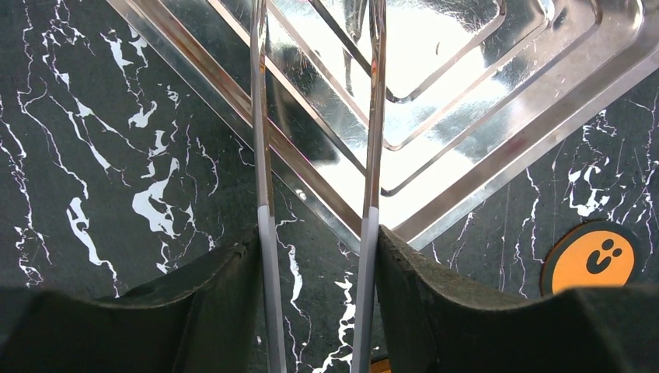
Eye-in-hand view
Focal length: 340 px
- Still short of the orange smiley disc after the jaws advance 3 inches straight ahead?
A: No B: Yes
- A: No
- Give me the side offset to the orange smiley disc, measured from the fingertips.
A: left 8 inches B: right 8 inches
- B: right 8 inches
